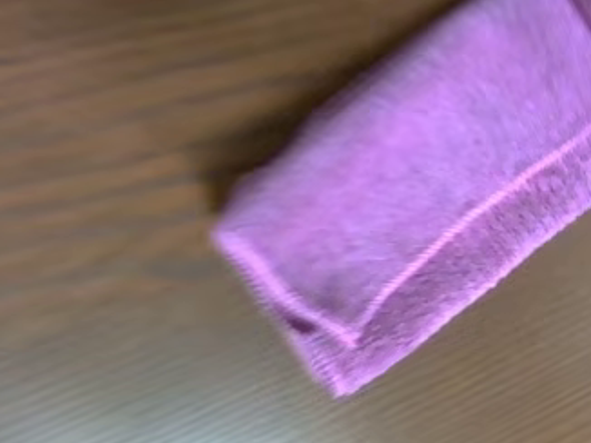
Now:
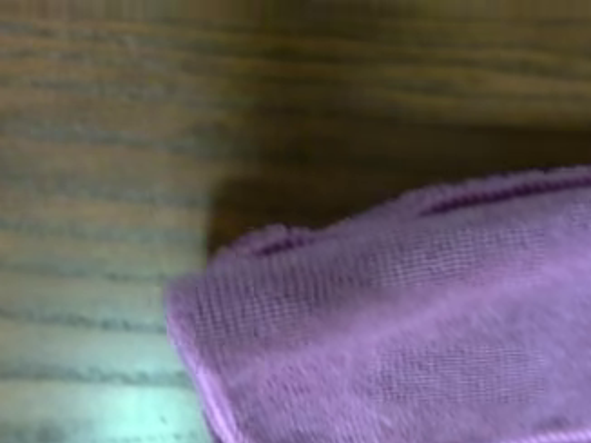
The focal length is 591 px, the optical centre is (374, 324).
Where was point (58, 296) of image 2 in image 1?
out of view
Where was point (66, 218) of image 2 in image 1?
out of view
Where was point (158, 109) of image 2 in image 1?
out of view
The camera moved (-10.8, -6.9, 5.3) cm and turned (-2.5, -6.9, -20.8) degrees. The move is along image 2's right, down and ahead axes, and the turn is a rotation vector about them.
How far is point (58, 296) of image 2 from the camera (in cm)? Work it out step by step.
Match in image 1: out of view, so can't triangulate
Depth by eye ~ 14.5 cm
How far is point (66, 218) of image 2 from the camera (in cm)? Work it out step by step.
Match in image 1: out of view, so can't triangulate
Depth by eye ~ 13.9 cm
